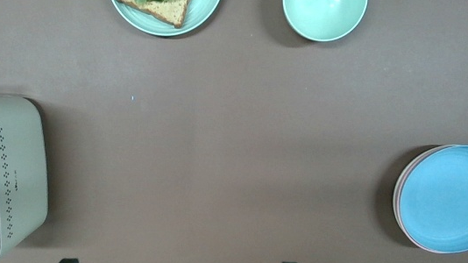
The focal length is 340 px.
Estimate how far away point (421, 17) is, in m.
0.584
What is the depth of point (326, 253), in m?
0.654
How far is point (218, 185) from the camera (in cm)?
63.3
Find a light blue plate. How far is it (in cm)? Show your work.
Pixel: (437, 188)
Endpoints: (436, 147), (436, 252)
Apparent size = 252 - 147 = 105 px
Actual size: about 19.5 cm
Depth = focal length * actual size / apparent size = 340 * 19.5 / 105 = 63.1 cm
